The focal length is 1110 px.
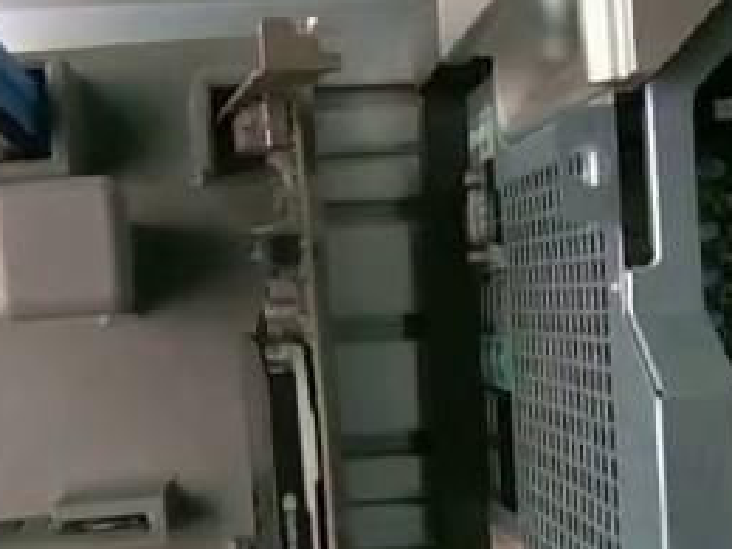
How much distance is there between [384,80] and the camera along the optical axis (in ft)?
1.264

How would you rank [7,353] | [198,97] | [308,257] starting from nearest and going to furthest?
[308,257], [198,97], [7,353]

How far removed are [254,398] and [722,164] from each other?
17.6 centimetres

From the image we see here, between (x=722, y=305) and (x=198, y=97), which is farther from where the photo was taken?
(x=722, y=305)

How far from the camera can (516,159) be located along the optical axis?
313mm

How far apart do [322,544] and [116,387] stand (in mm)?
102

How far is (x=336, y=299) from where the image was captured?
14.96 inches

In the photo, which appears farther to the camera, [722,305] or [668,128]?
[722,305]

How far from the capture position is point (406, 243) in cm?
38.4

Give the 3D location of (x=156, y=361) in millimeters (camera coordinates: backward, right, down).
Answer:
(-366, -70, 29)

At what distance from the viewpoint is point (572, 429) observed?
276mm

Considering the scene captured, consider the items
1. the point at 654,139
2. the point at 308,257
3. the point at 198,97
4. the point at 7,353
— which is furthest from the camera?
the point at 7,353

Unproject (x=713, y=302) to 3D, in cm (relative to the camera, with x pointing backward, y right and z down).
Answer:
(-37.5, 11.4, 0.9)

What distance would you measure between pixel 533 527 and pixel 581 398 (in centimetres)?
6.4

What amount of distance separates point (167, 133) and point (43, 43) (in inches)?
2.13

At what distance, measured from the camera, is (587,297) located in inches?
10.25

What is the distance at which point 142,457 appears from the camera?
0.363 meters

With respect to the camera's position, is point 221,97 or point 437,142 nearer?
point 221,97

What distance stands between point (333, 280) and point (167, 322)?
58 millimetres

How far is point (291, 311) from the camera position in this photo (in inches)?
12.07

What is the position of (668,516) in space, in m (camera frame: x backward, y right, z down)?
(-0.218, 0.058, 0.046)

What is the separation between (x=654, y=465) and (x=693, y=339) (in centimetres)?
2.7

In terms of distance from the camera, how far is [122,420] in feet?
1.193
